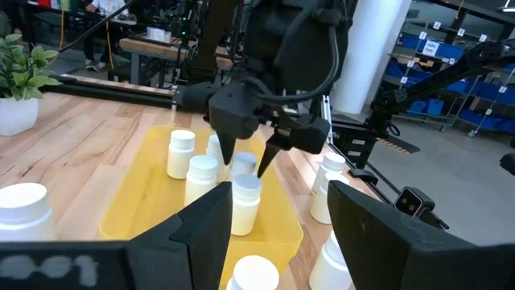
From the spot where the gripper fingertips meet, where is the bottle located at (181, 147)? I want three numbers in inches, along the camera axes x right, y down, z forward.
(-5.0, -0.7, 11.1)
